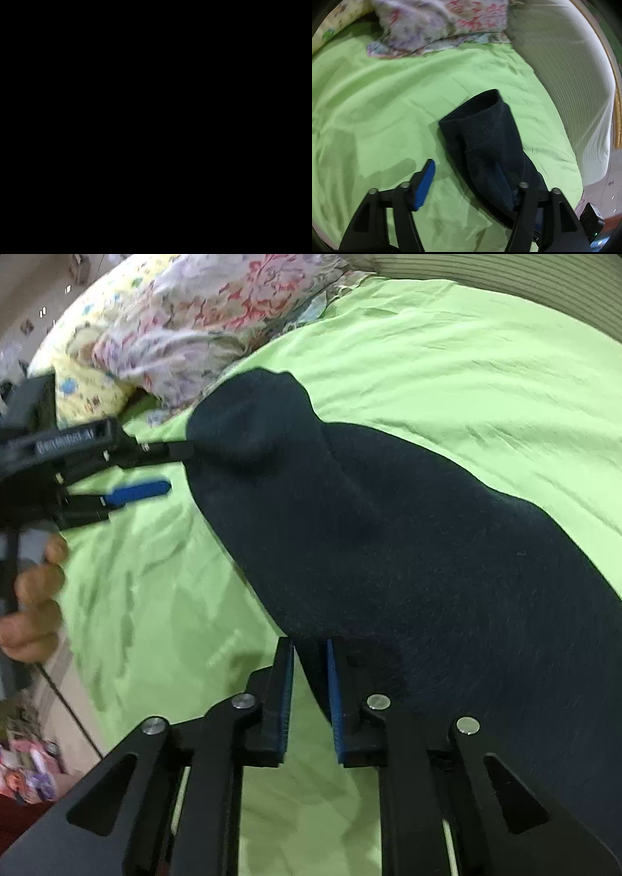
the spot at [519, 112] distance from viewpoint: 30 centimetres.
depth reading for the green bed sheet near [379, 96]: 13 centimetres.
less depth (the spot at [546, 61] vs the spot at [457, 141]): The spot at [457, 141].
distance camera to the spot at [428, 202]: 14 centimetres.
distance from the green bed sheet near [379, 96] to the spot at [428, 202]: 16 centimetres.
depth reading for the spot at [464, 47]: 26 centimetres.
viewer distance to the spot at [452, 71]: 21 centimetres.
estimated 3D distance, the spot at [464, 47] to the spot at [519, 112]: 23 centimetres.
